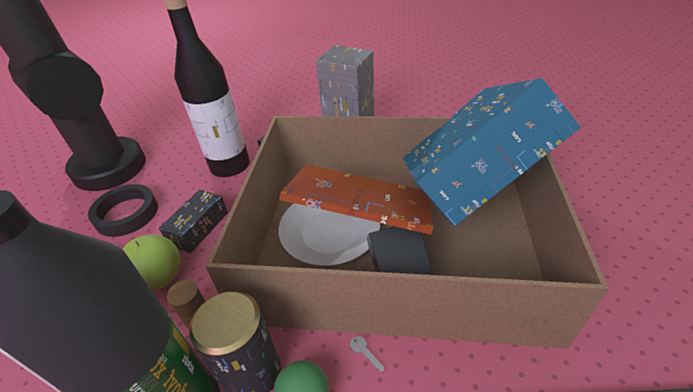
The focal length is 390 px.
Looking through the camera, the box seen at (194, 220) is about 0.584 m away.
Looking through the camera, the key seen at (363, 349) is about 0.461 m away.
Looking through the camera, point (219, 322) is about 0.366 m away.
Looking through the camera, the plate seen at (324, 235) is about 0.590 m away.
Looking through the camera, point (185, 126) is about 0.854 m away.
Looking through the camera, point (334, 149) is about 0.662 m away.
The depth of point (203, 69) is 0.590 m.
